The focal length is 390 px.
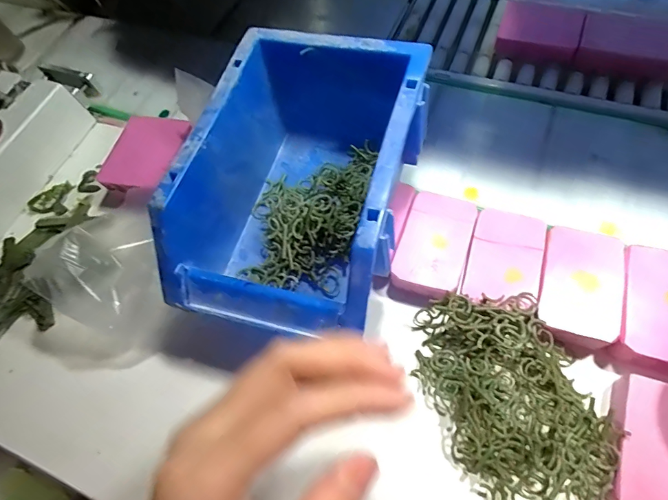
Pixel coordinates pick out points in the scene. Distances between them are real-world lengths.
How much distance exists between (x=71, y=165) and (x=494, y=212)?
0.383m

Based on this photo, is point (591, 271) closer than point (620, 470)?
No

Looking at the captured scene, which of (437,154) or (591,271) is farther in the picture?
(437,154)

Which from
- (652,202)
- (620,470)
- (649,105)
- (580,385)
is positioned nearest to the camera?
(620,470)

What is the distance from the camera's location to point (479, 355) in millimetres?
228

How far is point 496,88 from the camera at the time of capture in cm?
33.0

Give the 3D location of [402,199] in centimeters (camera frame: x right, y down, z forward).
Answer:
(5.1, -3.6, 27.9)

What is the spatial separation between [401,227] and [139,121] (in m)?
0.241

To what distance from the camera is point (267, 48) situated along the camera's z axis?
26.3 cm

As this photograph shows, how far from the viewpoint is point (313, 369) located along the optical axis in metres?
0.142

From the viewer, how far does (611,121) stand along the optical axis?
29.3cm

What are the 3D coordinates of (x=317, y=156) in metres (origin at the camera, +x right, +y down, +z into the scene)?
(-0.011, -0.071, 0.300)

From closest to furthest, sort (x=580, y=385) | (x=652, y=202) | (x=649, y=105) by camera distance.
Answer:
(x=580, y=385)
(x=652, y=202)
(x=649, y=105)

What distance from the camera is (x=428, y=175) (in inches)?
11.30

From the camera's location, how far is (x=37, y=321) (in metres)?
0.305

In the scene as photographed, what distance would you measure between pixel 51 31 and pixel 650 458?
731mm

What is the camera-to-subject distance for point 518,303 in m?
0.230

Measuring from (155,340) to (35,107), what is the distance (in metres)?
0.232

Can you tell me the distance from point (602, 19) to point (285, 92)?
0.291 meters

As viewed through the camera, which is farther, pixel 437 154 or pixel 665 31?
pixel 665 31

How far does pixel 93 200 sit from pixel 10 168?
0.217 ft

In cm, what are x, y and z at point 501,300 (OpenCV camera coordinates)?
(10.3, 3.1, 23.1)

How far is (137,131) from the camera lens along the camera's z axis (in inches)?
13.56
